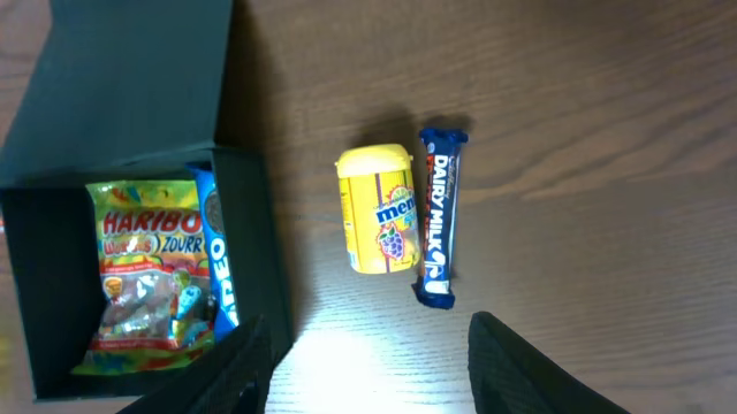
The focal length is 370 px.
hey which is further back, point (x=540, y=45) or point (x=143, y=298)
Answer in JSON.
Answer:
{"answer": "point (x=143, y=298)"}
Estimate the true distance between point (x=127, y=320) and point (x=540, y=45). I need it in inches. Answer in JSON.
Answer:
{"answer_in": 17.2}
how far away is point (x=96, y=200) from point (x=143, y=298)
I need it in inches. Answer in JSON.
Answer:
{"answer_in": 4.3}
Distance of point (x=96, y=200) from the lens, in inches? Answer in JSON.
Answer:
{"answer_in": 14.4}
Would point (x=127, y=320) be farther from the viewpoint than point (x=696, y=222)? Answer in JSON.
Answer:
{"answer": true}
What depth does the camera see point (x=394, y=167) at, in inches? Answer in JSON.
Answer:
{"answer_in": 10.6}
